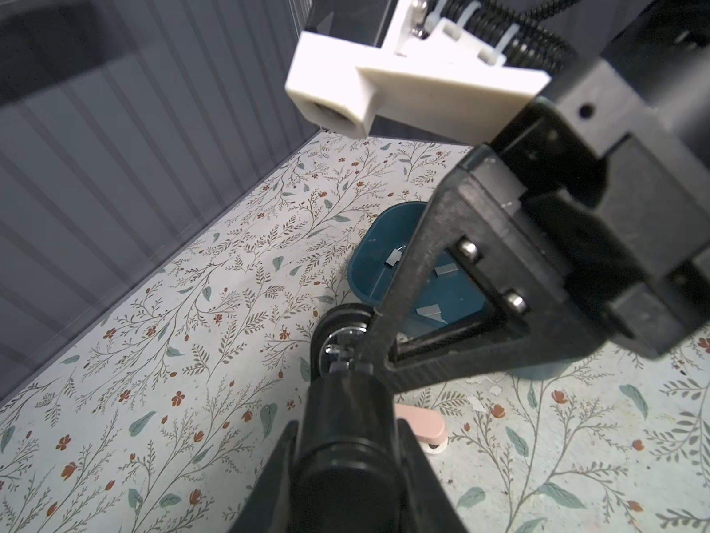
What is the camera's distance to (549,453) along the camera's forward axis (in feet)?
0.85

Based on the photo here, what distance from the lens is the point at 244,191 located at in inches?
26.88

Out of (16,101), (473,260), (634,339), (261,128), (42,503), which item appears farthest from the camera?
(261,128)

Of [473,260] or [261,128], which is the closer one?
[473,260]

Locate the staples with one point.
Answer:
(429, 312)

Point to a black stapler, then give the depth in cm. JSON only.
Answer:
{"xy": [347, 451], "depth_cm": 6.5}

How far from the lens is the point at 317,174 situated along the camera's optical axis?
63.5 centimetres

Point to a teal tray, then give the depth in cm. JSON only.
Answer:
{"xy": [374, 240], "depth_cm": 39.3}

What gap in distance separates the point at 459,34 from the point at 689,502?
33.5 cm

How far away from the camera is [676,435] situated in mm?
251

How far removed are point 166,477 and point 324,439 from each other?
34.1cm

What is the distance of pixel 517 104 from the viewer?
3.68 inches

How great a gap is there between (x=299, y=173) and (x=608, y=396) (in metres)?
0.60

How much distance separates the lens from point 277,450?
0.08m

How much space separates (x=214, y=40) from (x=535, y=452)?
0.73 metres

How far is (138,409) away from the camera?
0.36 metres

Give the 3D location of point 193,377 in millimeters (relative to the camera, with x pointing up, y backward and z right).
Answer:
(-131, -371, -205)

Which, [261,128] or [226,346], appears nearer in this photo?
[226,346]

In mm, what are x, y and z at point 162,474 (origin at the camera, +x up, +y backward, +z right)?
(-201, -302, -200)

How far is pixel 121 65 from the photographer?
1.447 ft
